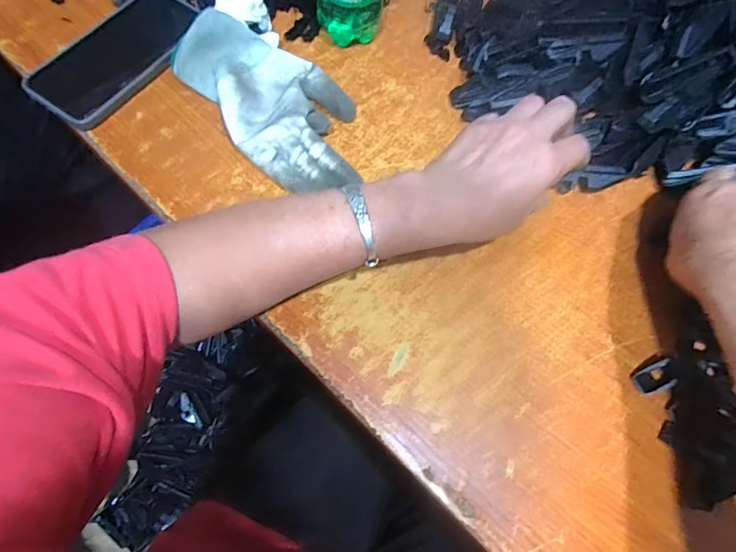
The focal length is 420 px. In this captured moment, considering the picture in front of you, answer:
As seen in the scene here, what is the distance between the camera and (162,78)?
1.279 feet

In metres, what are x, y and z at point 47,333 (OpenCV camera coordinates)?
(-0.142, 0.025, 0.176)

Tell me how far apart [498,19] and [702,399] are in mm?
381

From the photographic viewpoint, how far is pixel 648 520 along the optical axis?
0.285 meters

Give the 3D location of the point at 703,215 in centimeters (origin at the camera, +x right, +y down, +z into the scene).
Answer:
(22.5, -4.0, 29.4)

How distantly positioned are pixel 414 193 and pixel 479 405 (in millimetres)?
158

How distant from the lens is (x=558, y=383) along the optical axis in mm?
317

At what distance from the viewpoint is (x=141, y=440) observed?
2.223 feet

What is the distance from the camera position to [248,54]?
1.246 ft

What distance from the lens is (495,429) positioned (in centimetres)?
29.8

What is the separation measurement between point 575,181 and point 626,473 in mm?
234

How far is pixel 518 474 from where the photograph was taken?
0.946ft

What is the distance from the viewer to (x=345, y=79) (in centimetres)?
41.3

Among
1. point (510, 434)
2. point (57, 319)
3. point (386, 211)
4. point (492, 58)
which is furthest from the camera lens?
point (492, 58)

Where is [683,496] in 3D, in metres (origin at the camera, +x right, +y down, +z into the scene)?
(0.220, 0.155, 0.298)

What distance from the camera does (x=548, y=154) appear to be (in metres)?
0.293

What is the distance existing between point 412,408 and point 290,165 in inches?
8.51

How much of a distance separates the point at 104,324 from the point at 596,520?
12.90 inches

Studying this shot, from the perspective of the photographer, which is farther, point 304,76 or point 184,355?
point 184,355

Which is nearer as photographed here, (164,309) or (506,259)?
(164,309)

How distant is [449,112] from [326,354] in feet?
0.865

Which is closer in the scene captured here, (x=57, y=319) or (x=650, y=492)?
(x=57, y=319)

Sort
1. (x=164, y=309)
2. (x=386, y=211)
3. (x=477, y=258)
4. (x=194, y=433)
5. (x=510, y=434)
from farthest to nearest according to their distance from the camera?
(x=194, y=433) > (x=477, y=258) > (x=510, y=434) > (x=386, y=211) > (x=164, y=309)
